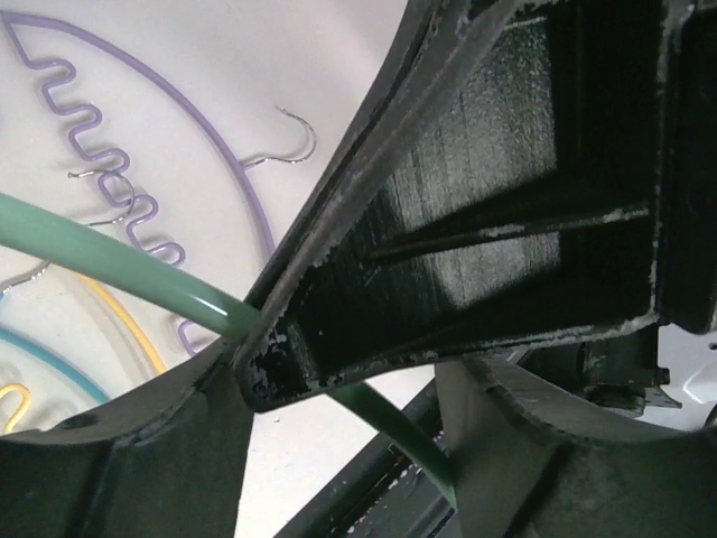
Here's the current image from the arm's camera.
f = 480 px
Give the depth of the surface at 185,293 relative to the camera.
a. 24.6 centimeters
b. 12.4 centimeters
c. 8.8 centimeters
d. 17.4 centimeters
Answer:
c
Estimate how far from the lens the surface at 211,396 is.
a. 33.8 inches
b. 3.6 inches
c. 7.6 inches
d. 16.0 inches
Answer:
b
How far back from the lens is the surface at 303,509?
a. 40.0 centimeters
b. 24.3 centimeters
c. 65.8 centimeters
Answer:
a
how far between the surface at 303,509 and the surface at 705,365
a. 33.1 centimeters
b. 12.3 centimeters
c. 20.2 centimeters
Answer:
a
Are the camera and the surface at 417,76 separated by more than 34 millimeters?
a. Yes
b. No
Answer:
a
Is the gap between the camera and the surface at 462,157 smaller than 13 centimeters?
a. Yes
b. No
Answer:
a
